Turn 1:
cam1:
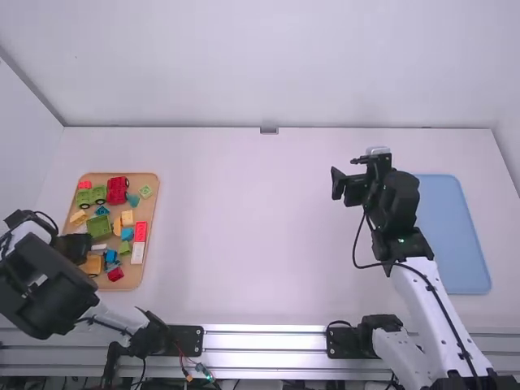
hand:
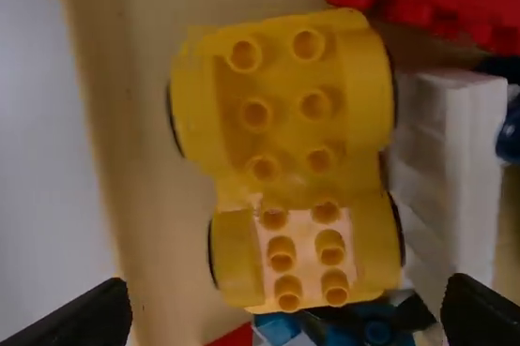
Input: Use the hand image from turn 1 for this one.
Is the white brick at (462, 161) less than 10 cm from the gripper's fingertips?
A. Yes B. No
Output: A
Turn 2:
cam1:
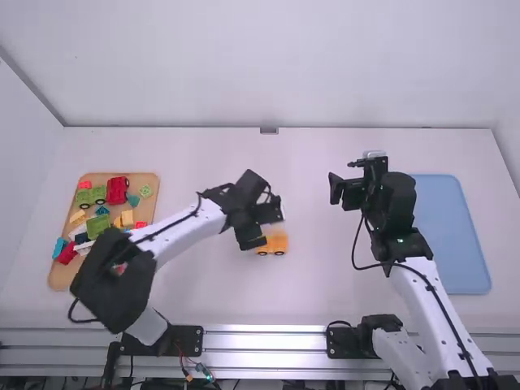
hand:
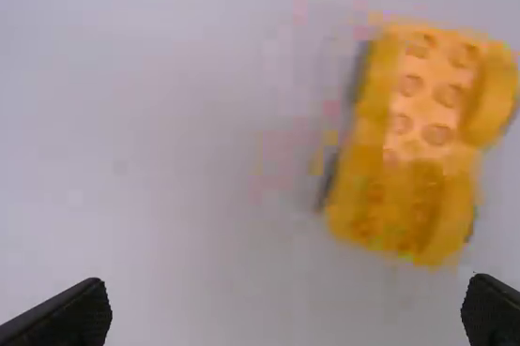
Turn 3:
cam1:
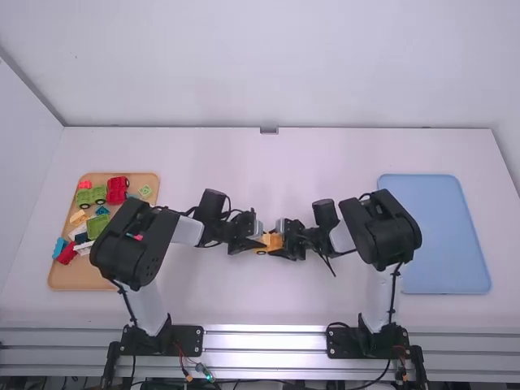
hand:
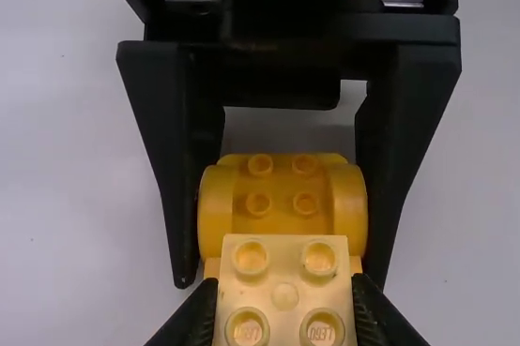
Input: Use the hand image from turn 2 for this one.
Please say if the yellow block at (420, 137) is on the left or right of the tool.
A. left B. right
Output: B
